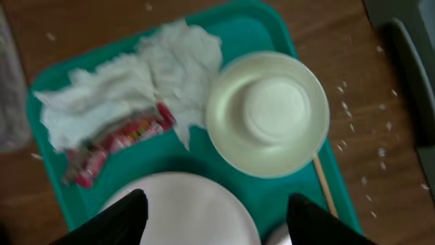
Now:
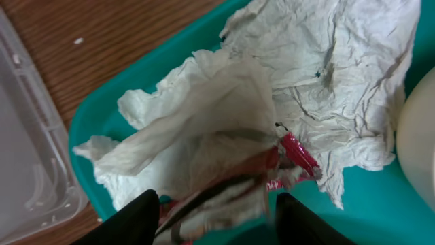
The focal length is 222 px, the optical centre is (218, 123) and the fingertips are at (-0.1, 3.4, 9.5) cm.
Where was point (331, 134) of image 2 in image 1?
[184, 106]
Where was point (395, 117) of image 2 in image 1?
[206, 102]
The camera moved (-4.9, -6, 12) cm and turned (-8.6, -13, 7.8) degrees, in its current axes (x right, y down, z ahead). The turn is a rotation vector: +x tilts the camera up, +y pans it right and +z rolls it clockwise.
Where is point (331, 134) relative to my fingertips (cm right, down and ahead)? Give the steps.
In image 1: (184, 106)
Lens distortion: small
Corrected for the turn = (184, 106) rotated by (8.6, 13, -7.8) degrees = (230, 74)
Disparity in x = 230 - 331 = -101 px
Pixels from centre = 230 - 218 = 12 px
Depth = (focal length · move right - pixels from centre · move ahead) / disparity = (222 · (-4.9) - 12 · 12) / (-101) = (-1087.8 - 144) / (-101) = -1231.8 / (-101) = 12.2 cm
Right of the camera = (x - centre x) · depth / focal length = (331 - 218) · 12.2 / 222 = 6.2 cm
Down from the camera = (y - centre y) · depth / focal length = (134 - 123) · 12.2 / 222 = 0.6 cm
From the fingertips = (right, down, depth) - fingertips = (6.2, 0.6, 12.2) - (-0.1, 3.4, 9.5) = (6.3, -2.8, 2.7) cm
Between the fingers? no
